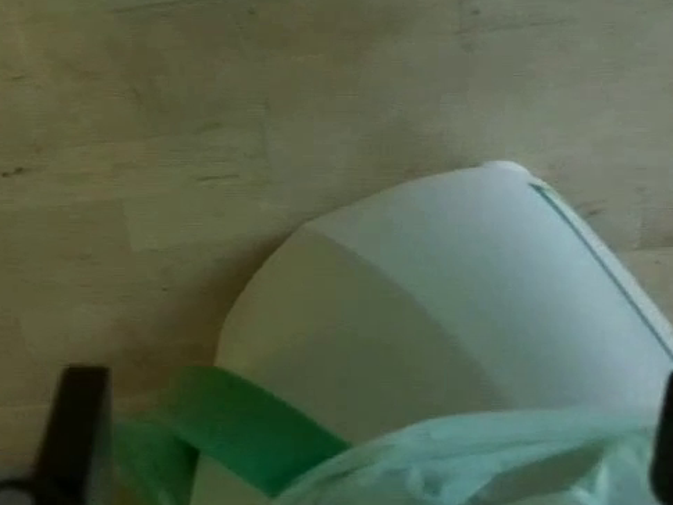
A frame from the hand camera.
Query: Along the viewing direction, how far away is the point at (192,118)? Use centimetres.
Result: 35.8 cm
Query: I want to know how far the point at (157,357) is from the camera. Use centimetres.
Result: 41.1 cm
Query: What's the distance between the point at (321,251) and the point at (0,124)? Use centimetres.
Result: 12.3 cm
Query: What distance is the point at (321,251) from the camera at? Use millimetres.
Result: 352 mm
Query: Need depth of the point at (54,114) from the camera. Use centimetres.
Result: 35.3 cm
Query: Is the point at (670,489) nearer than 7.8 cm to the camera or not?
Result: No
